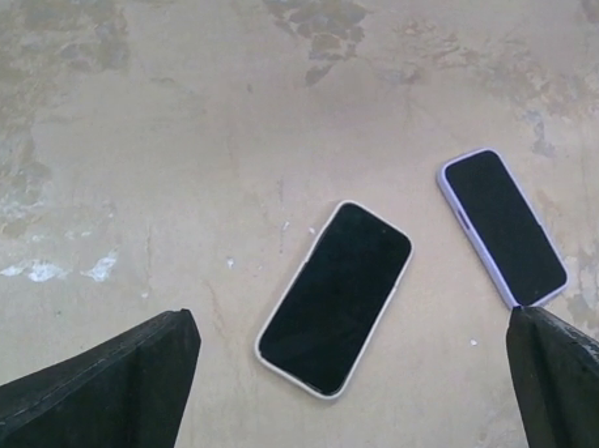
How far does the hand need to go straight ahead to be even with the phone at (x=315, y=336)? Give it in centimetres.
13.9 centimetres along the approach axis.
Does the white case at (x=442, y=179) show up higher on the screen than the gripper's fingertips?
Yes.
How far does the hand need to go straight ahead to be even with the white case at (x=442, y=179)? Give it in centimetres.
29.2 centimetres along the approach axis.
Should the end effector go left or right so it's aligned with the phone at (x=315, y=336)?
Easy: left.
